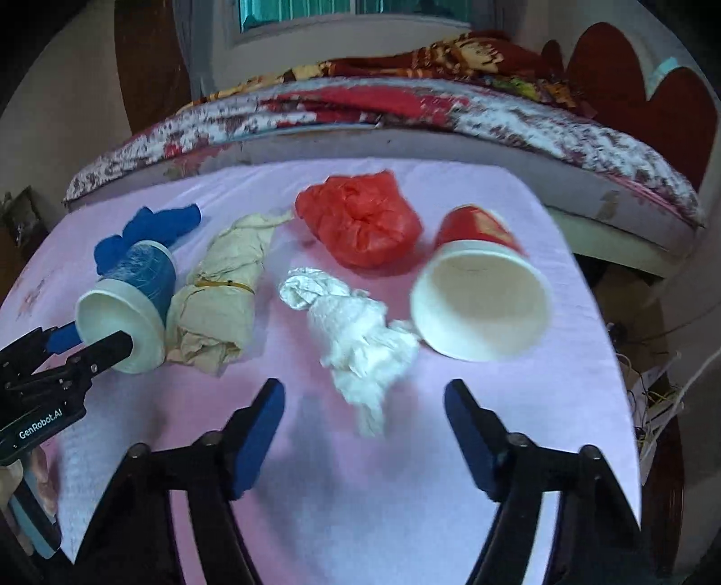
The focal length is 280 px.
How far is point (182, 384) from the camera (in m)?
0.14
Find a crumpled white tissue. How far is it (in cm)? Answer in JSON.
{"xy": [356, 328], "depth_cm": 12.1}
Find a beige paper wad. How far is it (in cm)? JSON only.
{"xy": [220, 288], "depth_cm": 15.2}
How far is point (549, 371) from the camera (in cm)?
13.7
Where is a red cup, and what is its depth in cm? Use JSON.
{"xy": [477, 292], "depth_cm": 12.5}
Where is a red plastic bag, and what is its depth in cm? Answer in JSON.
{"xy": [360, 220], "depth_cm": 17.0}
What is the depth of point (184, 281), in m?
0.20
